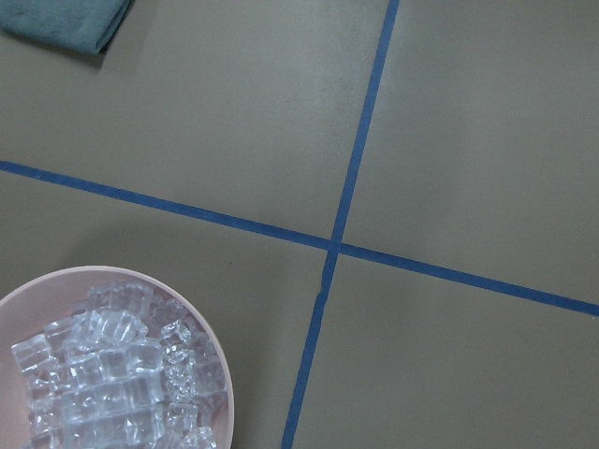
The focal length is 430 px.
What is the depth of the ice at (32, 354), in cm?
33.1
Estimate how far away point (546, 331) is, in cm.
39.0
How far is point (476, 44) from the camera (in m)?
0.42
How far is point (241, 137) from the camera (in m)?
0.42
